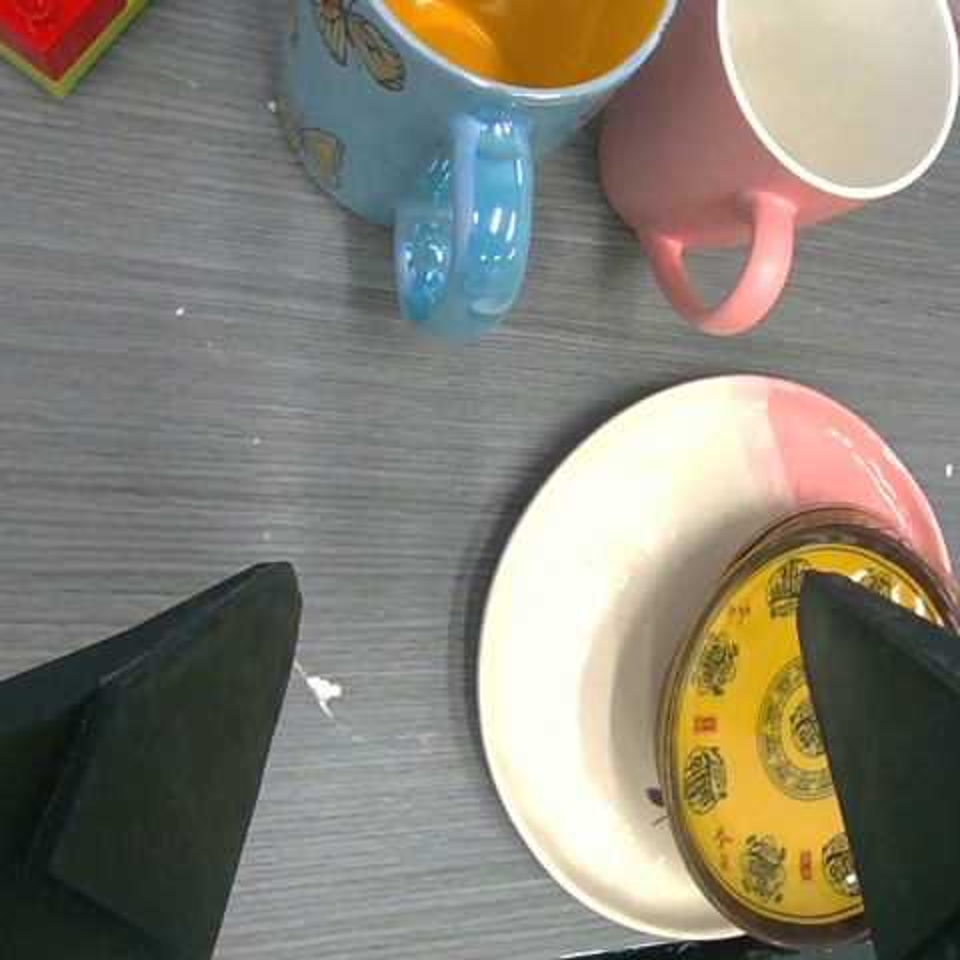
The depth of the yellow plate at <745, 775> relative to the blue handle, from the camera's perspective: farther.
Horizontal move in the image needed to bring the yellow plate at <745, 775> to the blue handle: left.
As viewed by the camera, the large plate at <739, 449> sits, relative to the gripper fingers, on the right.
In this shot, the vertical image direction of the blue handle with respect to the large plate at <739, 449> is up.
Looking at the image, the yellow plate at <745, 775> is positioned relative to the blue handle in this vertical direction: down.
